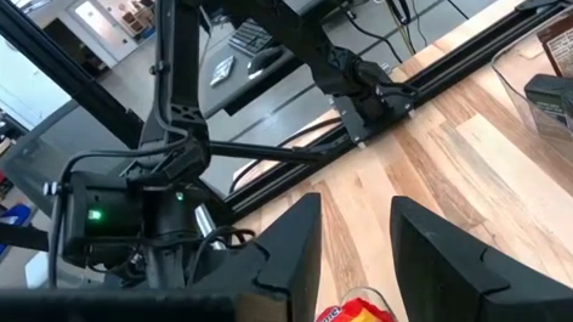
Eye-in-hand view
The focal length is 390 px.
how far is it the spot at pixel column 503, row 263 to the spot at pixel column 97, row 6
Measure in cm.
590.0 centimetres
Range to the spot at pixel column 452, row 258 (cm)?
6.7 centimetres
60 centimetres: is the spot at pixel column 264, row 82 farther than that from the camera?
yep
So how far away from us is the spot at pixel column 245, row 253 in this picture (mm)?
73 millimetres
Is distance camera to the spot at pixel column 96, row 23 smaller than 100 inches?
nope
